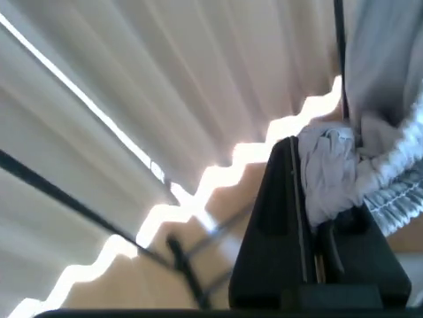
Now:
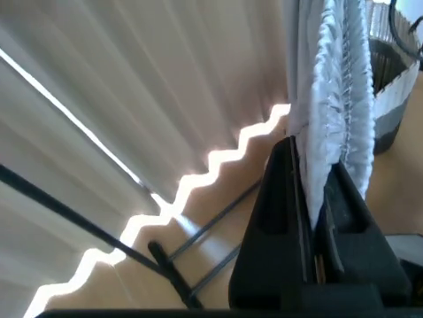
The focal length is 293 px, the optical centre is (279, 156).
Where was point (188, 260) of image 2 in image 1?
[205, 260]
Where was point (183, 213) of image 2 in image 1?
[206, 209]
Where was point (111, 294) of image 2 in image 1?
[126, 285]
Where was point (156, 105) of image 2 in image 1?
[176, 95]
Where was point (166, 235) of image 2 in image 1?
[186, 232]
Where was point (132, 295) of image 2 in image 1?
[146, 289]
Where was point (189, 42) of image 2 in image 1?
[212, 27]
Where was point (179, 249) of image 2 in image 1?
[197, 247]
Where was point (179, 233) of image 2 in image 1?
[198, 231]
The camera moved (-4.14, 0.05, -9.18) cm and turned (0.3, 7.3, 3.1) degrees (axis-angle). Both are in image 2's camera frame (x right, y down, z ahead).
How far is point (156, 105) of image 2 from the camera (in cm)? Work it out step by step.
Match in image 1: (176, 95)
Lens distortion: small
Corrected for the turn = (176, 95) rotated by (-0.3, -7.3, -3.1) degrees = (129, 100)
Disparity in x = 129 - 156 = -27 px
Pixels from centre = 129 - 279 = -150 px
Depth = (focal length * move right - pixels from centre * move ahead) / disparity = (293 * (-4.14) - (-150) * (-9.18)) / (-27) = (-1213.02 - 1377) / (-27) = -2590.02 / (-27) = 95.9 cm
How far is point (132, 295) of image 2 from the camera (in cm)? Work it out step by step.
Match in image 1: (146, 289)
Lens distortion: small
Corrected for the turn = (146, 289) rotated by (-0.3, -7.3, -3.1) degrees = (106, 309)
Disparity in x = 106 - 132 = -26 px
Pixels from centre = 106 - 279 = -173 px
Depth = (focal length * move right - pixels from centre * move ahead) / disparity = (293 * (-4.14) - (-173) * (-9.18)) / (-26) = (-1213.02 - 1588.14) / (-26) = -2801.16 / (-26) = 107.7 cm
